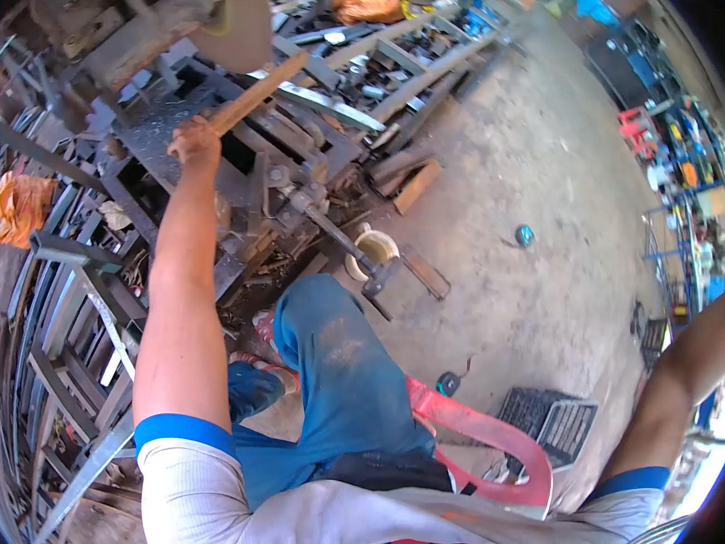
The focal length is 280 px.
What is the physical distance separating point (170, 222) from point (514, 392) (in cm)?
129.2

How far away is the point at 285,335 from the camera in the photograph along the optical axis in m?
0.465

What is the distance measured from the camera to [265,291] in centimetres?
85.1

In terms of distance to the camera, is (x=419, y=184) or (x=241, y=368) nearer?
(x=241, y=368)

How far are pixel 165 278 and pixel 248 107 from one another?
18.07 inches

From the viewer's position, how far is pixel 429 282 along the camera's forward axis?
968 mm

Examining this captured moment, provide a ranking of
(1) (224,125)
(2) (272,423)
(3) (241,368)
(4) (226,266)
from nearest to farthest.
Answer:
1. (1) (224,125)
2. (4) (226,266)
3. (3) (241,368)
4. (2) (272,423)

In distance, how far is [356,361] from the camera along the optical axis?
1.347ft

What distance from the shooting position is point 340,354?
1.327ft

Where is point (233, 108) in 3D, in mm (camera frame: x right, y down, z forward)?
(-252, -333, 445)

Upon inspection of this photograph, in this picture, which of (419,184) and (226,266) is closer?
(226,266)

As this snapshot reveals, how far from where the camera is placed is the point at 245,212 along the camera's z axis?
1.596ft

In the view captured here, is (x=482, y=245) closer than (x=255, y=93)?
No

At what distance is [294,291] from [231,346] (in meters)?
0.541

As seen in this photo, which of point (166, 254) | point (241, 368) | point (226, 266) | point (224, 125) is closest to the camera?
point (166, 254)

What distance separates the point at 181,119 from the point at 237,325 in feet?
2.075

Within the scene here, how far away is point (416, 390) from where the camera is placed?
0.475 m

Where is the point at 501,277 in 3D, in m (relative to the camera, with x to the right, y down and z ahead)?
(0.572, 0.021, 1.038)

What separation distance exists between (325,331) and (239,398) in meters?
0.388

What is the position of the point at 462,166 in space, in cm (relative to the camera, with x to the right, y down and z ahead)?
(41.9, -43.5, 104.4)

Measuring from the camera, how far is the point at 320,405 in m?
0.428

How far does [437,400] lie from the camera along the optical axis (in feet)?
1.442

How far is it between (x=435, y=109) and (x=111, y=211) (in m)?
1.340
